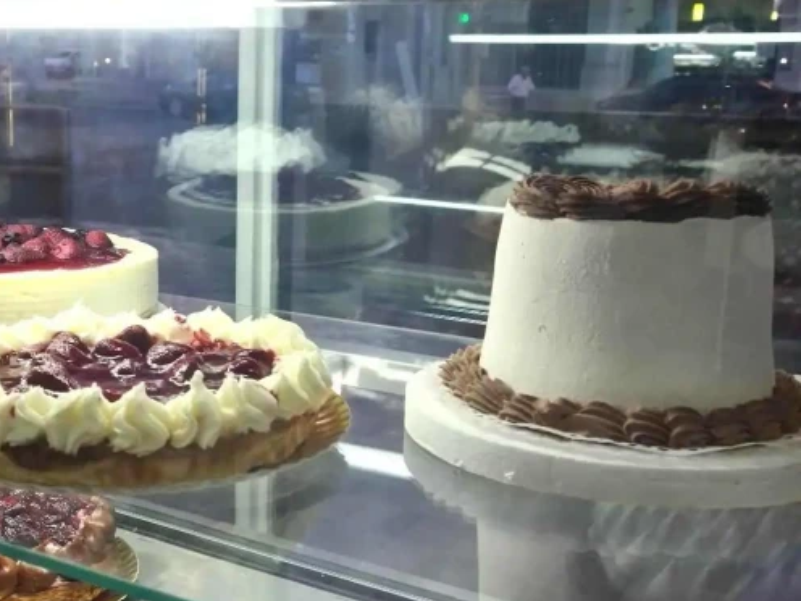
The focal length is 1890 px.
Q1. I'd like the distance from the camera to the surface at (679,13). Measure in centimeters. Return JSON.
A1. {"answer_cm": 132.9}

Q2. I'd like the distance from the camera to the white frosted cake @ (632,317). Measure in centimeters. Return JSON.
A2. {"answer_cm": 118.0}

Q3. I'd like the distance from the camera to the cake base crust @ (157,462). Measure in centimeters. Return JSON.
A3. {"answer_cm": 116.5}

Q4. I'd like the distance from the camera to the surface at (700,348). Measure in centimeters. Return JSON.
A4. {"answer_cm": 117.7}

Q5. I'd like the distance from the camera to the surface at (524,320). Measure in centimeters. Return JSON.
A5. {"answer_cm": 122.8}

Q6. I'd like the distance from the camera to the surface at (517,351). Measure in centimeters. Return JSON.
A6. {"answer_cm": 123.1}

